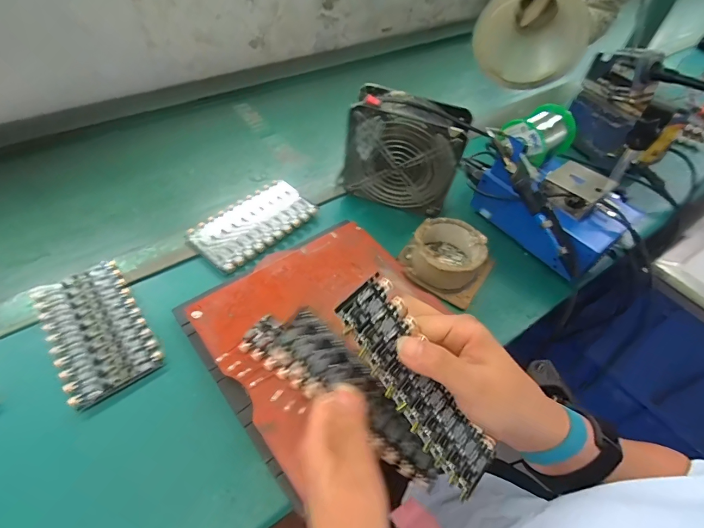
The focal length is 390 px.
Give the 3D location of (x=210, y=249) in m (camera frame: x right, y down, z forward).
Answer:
(-0.180, -0.019, 0.491)

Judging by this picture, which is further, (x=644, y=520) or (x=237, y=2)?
(x=237, y=2)

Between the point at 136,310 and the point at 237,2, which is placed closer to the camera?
the point at 136,310

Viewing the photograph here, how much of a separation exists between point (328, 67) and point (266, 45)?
141 millimetres

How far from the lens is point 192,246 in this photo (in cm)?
49.4

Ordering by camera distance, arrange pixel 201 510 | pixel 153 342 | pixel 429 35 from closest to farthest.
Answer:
pixel 201 510
pixel 153 342
pixel 429 35

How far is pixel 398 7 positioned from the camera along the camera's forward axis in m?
0.997

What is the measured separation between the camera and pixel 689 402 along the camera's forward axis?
0.849 m

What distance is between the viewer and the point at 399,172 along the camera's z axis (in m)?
0.522

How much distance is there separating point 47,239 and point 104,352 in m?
0.217

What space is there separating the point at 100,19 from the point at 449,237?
0.681 metres

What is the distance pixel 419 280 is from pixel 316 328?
9.48 inches

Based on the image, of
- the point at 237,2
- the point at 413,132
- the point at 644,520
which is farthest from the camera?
the point at 237,2

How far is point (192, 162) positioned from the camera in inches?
24.44

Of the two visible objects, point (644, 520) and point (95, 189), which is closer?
point (644, 520)

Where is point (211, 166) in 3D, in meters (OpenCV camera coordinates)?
(-0.224, -0.156, 0.618)

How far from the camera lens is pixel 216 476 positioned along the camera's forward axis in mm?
357

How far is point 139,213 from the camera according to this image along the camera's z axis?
545 mm

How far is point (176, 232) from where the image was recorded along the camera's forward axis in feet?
1.707

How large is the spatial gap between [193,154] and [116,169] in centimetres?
11.4

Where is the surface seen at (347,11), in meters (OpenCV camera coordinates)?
(-0.009, -0.570, 0.872)

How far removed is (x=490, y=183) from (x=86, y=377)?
20.95 inches

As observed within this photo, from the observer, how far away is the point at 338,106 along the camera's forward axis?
2.551 feet
